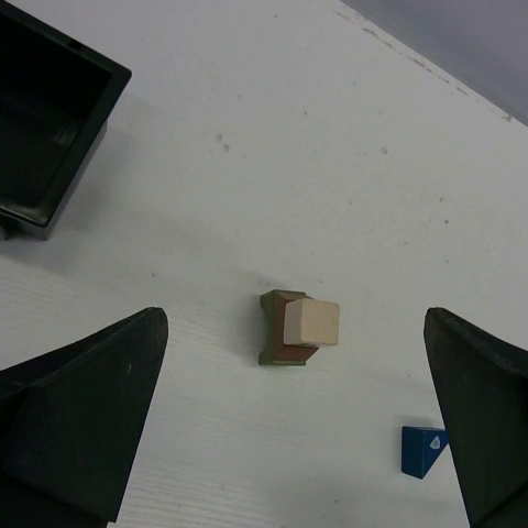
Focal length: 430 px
What horizontal direction, left or right, takes the black open-topped tray seen at (37, 94) to the cube seen at (311, 321) in this picture?
[1] right
[2] left
Answer: 1
Does the cube seen at (311, 321) stay within the width that fits between gripper fingers opened to 27 millimeters?
[1] No
[2] Yes
Answer: 1
Assuming the black open-topped tray seen at (37, 94) stays put, should the cube seen at (311, 321) be carried down or up in the picture to reach it?
[1] down
[2] up
Answer: 2
